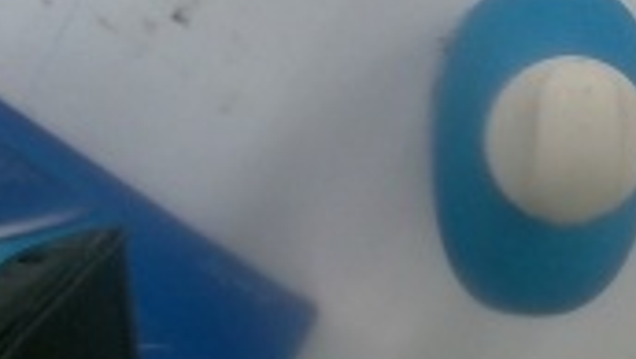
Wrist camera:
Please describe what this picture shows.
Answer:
The picture shows a blurry close-up of a pale, marked surface with a rounded blue object bearing an off-white circular part on the right, and a flat blue item with a dark object at the lower left.
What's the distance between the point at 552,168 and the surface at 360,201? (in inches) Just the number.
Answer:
8.1
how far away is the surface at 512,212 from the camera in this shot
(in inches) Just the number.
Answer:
6.4
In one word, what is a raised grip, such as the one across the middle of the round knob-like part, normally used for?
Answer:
Turning
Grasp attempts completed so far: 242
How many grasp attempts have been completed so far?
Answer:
242 grasp attempts
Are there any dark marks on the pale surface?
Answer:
Yes, there are dark marks on the pale surface.
